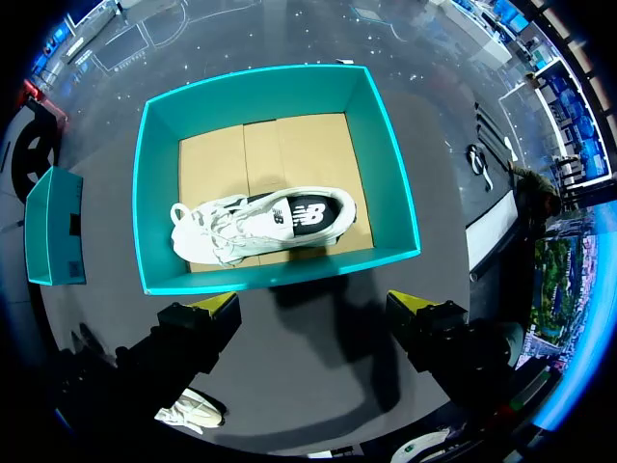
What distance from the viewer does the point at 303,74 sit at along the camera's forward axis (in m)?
0.26

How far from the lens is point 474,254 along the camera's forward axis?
3.706 ft

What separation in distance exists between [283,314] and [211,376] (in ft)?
0.77

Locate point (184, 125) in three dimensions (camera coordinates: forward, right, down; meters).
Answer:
(0.302, -0.244, -0.184)

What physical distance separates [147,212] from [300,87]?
0.31 m

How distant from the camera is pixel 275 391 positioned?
0.32 m

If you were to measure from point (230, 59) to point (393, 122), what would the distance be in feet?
4.20

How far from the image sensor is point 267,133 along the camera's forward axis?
14.34 inches

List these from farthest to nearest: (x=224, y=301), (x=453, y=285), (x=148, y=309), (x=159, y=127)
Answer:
(x=453, y=285) → (x=148, y=309) → (x=159, y=127) → (x=224, y=301)

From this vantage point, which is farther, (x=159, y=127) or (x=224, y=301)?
(x=159, y=127)

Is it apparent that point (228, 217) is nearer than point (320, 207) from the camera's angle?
Yes

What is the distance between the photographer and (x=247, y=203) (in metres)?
0.28

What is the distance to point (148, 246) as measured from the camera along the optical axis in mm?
215

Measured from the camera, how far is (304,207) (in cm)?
30.8

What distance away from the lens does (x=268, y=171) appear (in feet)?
1.18

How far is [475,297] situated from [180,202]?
2.04 metres

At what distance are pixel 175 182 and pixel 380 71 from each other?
1.78 meters

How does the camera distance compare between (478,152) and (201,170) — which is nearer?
(201,170)

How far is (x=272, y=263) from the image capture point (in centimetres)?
34.5

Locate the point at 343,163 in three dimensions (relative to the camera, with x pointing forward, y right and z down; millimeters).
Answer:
(380, 59, -113)

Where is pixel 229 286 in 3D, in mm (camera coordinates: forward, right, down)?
(206, -92, 72)

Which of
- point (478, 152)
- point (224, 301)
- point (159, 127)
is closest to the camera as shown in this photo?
point (224, 301)

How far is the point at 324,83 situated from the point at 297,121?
0.10 meters
